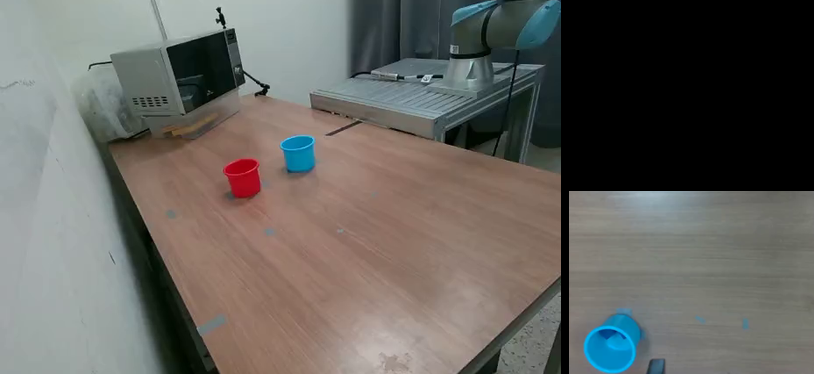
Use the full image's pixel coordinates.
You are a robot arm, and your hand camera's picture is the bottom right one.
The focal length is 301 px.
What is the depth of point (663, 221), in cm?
57.7
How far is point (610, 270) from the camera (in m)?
0.611
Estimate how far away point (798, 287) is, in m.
0.589
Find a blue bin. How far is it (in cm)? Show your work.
Location: (610, 348)
Edges: (600, 326), (630, 365)
Size in pixels = sqrt((630 - 600)^2 + (365 - 326)^2) = 49 px
Physical size ≈ 9.5 cm
Distance = focal length * physical size / size in pixels = 301 * 9.5 / 49 = 58.4 cm
